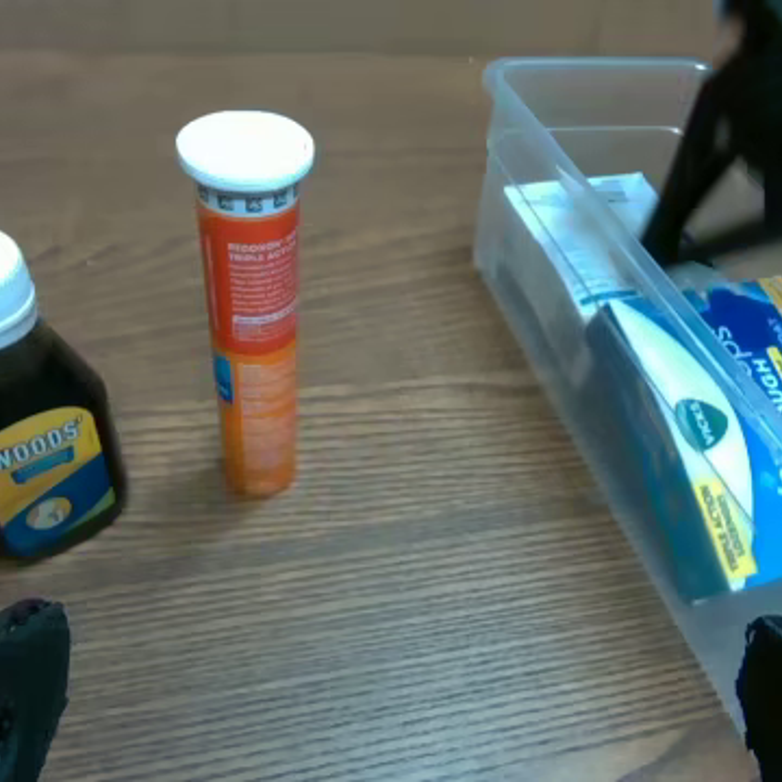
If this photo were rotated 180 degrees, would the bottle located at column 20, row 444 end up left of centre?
no
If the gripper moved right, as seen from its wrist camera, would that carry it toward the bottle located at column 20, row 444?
no
